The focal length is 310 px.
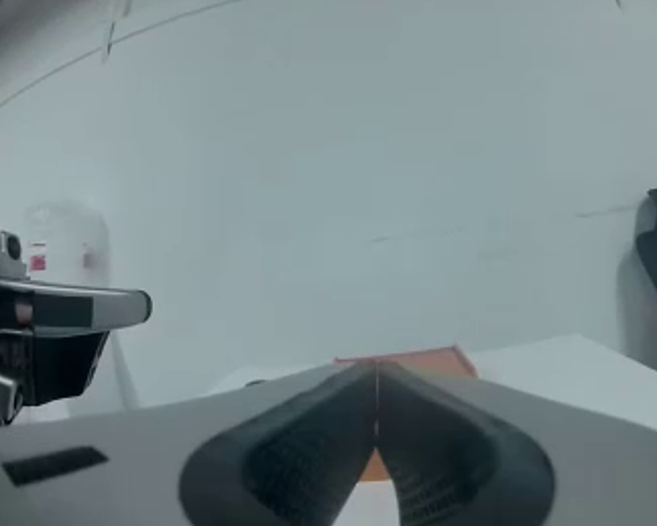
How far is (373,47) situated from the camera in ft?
3.081

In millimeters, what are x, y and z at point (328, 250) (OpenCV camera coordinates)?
(-1, -39, 1015)

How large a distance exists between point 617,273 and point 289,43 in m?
1.502

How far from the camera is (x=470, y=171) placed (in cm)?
89.2

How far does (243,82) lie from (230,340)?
0.959m

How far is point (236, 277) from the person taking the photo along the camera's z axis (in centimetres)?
109.6

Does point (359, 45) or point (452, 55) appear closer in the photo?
point (452, 55)

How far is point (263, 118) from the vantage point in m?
1.047

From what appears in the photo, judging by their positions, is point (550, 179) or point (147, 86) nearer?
point (550, 179)

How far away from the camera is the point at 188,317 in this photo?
1155mm

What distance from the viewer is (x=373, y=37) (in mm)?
936

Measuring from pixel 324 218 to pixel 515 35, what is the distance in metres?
1.007

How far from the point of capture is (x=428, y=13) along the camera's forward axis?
2.889 feet

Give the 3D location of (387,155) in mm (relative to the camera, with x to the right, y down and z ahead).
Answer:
(189, -353, 953)

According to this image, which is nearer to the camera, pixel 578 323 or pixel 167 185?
pixel 578 323

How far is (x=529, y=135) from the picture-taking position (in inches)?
32.81

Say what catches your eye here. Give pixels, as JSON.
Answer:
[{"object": "box", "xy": [411, 362]}]

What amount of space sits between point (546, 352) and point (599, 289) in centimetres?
48.7
